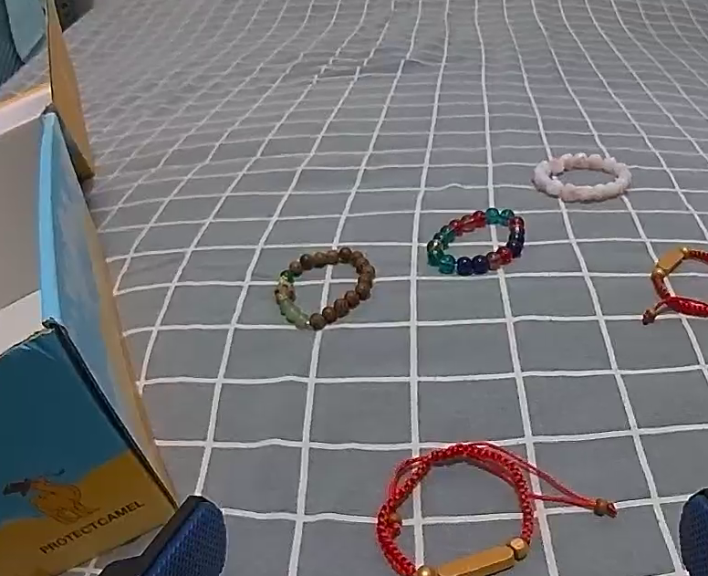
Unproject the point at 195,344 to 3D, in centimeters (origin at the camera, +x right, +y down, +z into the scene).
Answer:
(-8.9, 3.0, 30.3)

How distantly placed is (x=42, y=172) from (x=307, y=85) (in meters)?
0.451

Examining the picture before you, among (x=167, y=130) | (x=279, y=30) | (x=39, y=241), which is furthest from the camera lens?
(x=279, y=30)

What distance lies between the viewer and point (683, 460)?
0.207 metres

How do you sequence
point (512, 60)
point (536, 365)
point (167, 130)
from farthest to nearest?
point (512, 60), point (167, 130), point (536, 365)

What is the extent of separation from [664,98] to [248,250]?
0.507m

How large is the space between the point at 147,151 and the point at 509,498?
19.32 inches

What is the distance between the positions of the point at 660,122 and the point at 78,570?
0.599 meters

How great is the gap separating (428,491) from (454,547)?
0.091 feet

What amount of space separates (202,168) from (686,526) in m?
0.464

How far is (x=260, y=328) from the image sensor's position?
1.002ft

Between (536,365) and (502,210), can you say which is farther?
(502,210)

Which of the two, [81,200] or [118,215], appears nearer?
[81,200]

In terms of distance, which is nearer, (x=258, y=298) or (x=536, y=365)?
(x=536, y=365)

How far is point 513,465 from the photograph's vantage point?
0.215 m

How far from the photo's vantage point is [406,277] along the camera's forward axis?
0.322 metres

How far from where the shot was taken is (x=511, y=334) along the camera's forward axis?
0.277 meters

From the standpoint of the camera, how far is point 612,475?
208 millimetres

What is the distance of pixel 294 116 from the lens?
0.559 m

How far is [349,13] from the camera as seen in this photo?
0.890m

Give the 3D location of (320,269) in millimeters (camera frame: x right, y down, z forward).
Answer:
(-20, -11, 338)

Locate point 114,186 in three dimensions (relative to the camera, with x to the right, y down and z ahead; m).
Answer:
(-0.222, -0.096, 0.480)

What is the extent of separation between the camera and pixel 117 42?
0.952 metres
